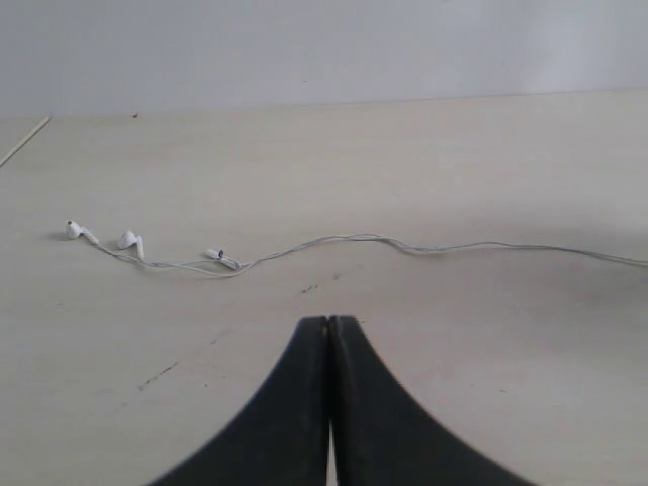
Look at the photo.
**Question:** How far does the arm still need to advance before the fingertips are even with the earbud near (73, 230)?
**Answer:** About 333 millimetres, forward only.

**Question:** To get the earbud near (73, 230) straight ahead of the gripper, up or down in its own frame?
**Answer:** Move down.

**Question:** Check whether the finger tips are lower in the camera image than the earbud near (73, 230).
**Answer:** Yes.

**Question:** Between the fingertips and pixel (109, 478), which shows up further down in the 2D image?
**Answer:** Pixel (109, 478) is further down in the 2D image.

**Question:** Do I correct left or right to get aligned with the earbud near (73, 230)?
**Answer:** Left for the earbud near (73, 230).

